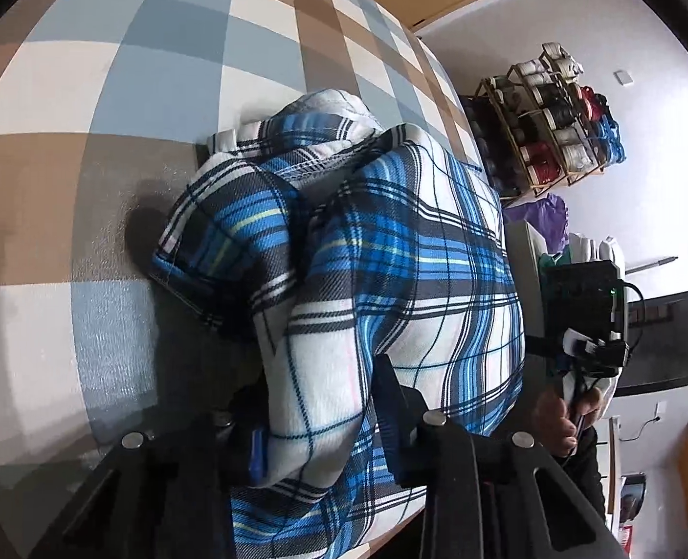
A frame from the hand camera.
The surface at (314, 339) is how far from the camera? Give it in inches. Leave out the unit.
3.4
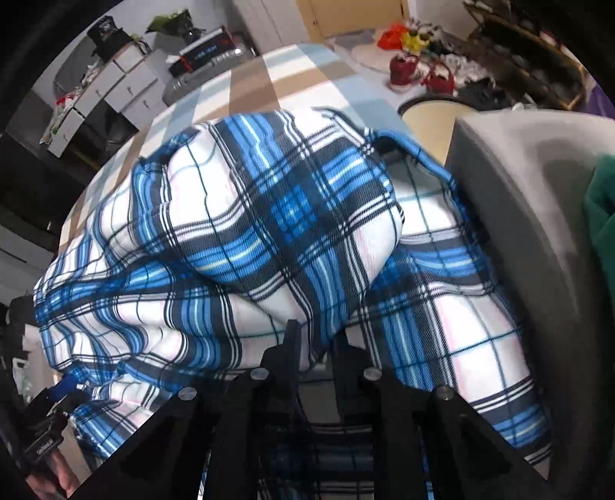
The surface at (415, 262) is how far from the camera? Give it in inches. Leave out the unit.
4.4
